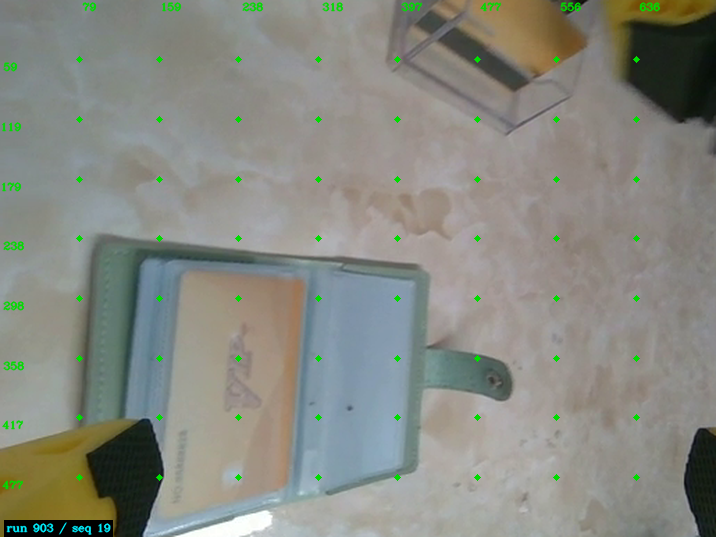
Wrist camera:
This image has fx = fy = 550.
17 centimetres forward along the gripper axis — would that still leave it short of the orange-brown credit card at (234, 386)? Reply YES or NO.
NO
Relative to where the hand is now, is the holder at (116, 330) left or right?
Left.
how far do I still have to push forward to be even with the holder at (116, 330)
That'd be 8.4 centimetres.
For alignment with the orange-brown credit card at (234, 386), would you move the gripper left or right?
It's left for the orange-brown credit card at (234, 386).
